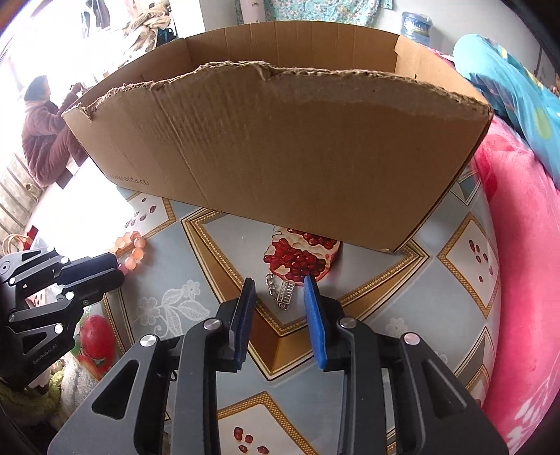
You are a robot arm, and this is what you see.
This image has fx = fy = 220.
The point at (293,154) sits 3.5 inches from the camera.
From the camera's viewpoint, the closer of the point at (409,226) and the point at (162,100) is the point at (162,100).
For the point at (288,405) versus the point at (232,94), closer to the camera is the point at (232,94).
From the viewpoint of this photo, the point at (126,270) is 5.5 inches away.
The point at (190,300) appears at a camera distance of 5.1 inches.
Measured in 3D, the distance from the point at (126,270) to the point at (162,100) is 5.2 inches.
